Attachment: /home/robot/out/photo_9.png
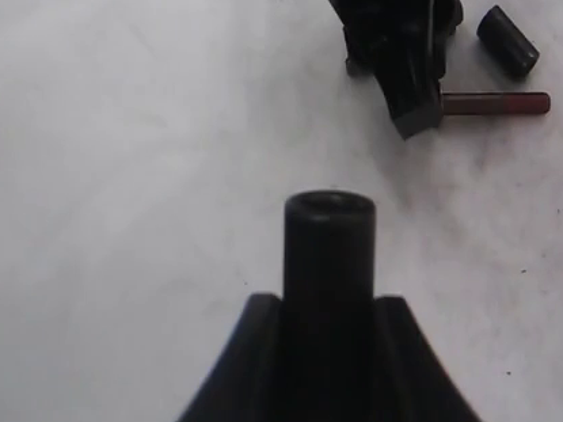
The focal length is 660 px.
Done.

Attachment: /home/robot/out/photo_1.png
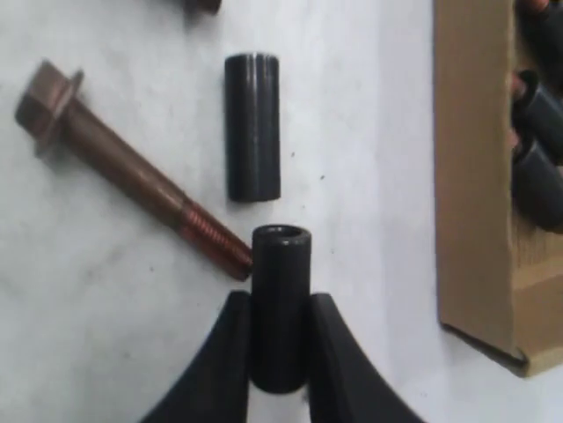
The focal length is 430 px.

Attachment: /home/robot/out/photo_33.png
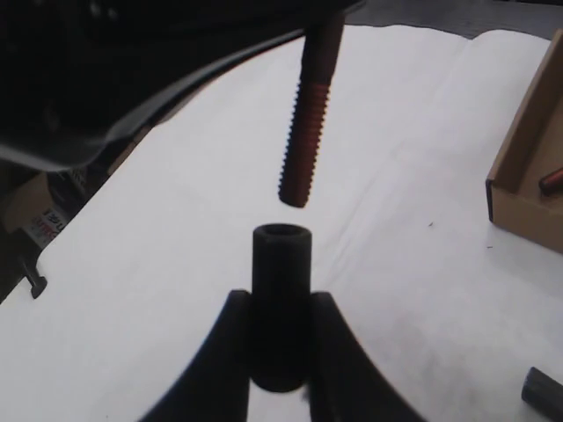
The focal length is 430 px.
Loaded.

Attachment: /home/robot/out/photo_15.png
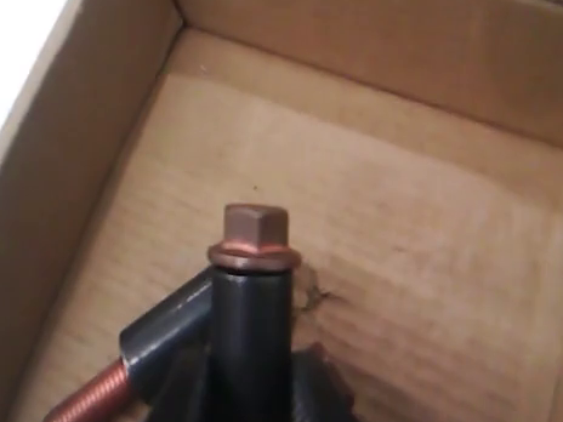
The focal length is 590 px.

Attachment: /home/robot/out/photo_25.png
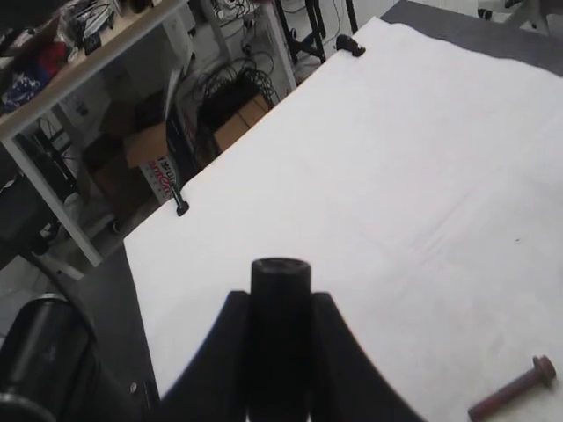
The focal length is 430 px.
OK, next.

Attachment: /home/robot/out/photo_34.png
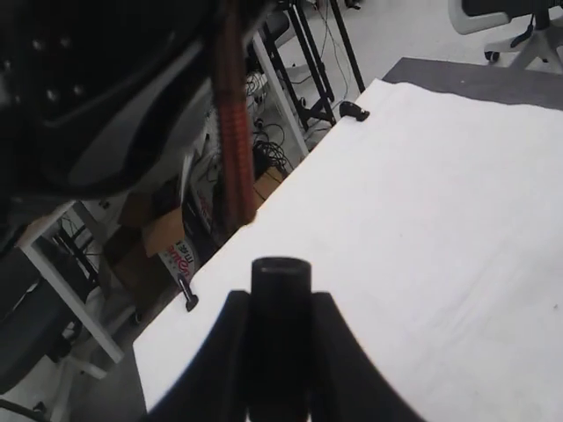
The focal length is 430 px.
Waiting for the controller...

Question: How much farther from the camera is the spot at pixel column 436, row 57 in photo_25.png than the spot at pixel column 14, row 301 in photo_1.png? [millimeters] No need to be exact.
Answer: 512

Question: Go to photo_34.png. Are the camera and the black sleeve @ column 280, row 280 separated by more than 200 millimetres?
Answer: no

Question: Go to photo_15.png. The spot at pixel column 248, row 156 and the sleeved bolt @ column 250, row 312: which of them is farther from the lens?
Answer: spot at pixel column 248, row 156

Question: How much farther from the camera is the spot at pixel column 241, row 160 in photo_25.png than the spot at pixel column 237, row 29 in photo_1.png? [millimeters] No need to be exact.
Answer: 511

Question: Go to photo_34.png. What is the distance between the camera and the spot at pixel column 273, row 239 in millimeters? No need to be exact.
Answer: 613

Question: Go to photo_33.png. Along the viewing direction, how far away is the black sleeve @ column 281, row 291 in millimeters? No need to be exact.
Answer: 113

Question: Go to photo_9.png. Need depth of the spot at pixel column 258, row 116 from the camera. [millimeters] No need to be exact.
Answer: 354

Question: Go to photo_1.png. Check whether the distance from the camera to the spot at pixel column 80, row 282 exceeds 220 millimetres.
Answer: no

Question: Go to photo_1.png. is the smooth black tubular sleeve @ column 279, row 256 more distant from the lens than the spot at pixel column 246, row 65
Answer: no

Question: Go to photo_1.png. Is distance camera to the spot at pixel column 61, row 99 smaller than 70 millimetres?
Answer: no

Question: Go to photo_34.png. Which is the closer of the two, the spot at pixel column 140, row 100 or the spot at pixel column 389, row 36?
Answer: spot at pixel column 140, row 100

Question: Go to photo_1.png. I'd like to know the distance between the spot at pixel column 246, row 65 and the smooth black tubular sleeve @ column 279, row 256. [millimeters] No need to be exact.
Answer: 68

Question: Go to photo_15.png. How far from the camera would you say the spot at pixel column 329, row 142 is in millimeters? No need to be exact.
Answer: 205

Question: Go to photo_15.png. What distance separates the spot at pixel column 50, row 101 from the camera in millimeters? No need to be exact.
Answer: 175

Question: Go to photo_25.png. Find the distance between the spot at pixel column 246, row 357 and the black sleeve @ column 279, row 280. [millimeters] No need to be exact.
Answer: 20

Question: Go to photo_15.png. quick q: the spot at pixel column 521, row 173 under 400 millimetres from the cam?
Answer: yes

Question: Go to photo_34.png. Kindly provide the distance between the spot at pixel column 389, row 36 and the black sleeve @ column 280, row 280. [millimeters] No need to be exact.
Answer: 2810

